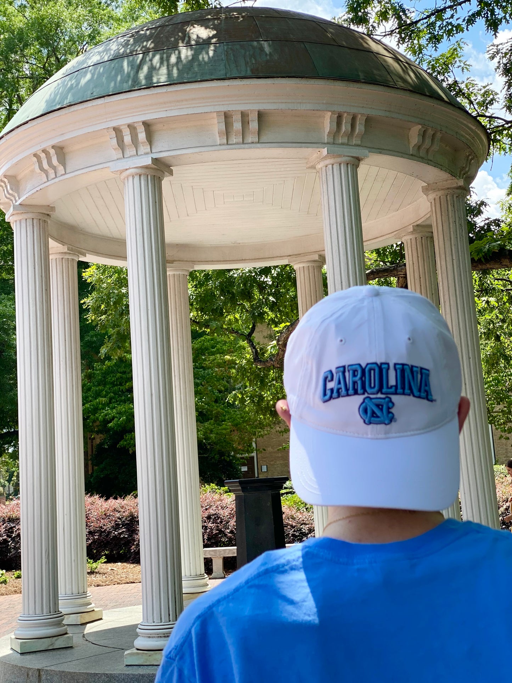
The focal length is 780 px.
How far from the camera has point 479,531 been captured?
5.26 ft

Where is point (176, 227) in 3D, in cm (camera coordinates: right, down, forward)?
(-140, -201, 1384)

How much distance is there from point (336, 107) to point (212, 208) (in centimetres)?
422

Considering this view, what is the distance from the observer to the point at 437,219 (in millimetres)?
11203

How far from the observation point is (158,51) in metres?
9.54

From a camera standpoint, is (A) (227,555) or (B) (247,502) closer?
(B) (247,502)

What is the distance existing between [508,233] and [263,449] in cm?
2592

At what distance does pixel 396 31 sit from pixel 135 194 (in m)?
8.30

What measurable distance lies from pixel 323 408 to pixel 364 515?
9.3 inches

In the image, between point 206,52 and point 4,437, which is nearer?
point 206,52

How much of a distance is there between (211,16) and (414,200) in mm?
4605

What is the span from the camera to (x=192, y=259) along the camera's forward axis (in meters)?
14.9

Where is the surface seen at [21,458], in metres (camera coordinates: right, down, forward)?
(-3.06, 1.53, 10.23)

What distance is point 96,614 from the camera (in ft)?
39.5

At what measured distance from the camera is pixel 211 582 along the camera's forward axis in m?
16.3

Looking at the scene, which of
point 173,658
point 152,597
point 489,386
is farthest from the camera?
point 489,386

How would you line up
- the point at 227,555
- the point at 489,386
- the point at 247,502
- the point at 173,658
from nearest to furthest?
1. the point at 173,658
2. the point at 247,502
3. the point at 227,555
4. the point at 489,386

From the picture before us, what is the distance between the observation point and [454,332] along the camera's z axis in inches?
433

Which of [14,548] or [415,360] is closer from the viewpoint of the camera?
[415,360]

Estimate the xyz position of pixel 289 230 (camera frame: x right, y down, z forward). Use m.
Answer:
(0.62, -2.07, 14.66)

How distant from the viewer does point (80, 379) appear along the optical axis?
12375mm

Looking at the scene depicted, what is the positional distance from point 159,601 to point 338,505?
24.8 feet

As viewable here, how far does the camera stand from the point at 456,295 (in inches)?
433
